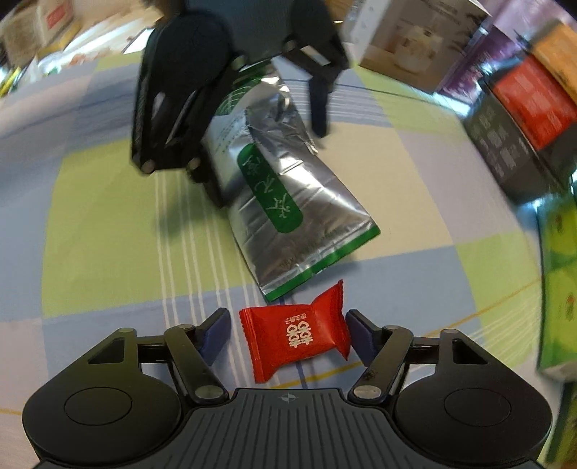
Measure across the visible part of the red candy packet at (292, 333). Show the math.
Actual size ≈ 4.9 cm
Opposite edges: (248, 346), (344, 319)
Apparent size = sqrt((344 - 248)^2 + (346 - 319)^2) = 100 px
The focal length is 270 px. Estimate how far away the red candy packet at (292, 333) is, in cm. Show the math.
Depth = focal length * actual size / apparent size = 270 * 4.9 / 100 = 13.2 cm
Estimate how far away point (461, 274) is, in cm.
18.8
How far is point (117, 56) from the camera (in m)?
0.207
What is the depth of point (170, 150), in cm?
12.8
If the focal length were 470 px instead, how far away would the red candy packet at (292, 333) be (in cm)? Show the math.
Depth = focal length * actual size / apparent size = 470 * 4.9 / 100 = 23.0 cm
